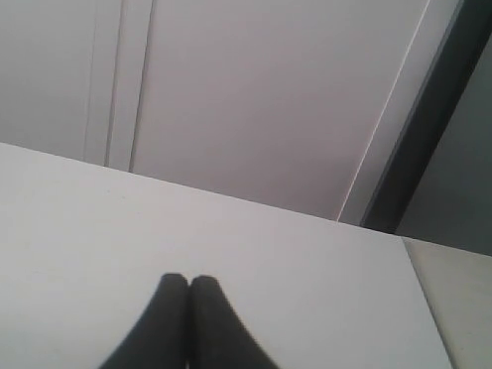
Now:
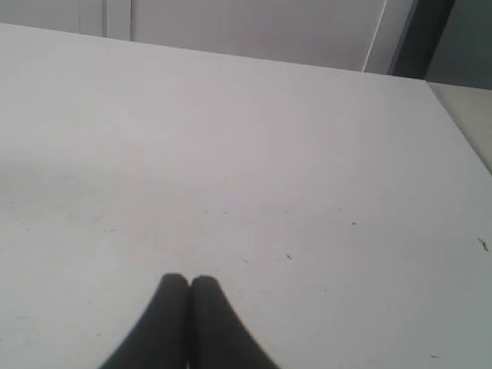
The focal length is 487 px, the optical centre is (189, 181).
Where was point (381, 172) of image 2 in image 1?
[349, 352]
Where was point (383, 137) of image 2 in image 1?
[354, 306]
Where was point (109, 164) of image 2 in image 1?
[97, 332]
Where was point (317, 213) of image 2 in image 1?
out of view
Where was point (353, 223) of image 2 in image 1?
out of view
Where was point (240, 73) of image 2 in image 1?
[228, 218]
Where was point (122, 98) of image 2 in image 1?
[116, 247]
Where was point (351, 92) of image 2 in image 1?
[329, 247]
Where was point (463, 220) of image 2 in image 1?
out of view
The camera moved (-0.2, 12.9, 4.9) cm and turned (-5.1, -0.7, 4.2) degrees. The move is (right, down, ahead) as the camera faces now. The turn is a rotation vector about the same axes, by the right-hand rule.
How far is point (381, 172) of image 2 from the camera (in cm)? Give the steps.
Same point in image 1: (349, 352)
Lens distortion: small
Corrected for the turn = (349, 352) rotated by (5.1, 0.7, -4.2) degrees = (362, 293)
Disparity in y = 293 - 172 = 121 px
Pixels from centre = 293 - 181 = 112 px
Depth = (focal length × move down - pixels from centre × move ahead) / disparity = (487 × 12.9 - 112 × 4.9) / 121 = (6282.3 - 548.8) / 121 = 5733.5 / 121 = 47.4 cm
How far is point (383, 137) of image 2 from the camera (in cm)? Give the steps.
Same point in image 1: (354, 306)
Lens distortion: small
Corrected for the turn = (354, 306) rotated by (5.1, 0.7, -4.2) degrees = (365, 249)
Disparity in y = 249 - 137 = 112 px
Pixels from centre = 249 - 181 = 68 px
Depth = (focal length × move down - pixels from centre × move ahead) / disparity = (487 × 12.9 - 68 × 4.9) / 112 = (6282.3 - 333.2) / 112 = 5949.1 / 112 = 53.1 cm
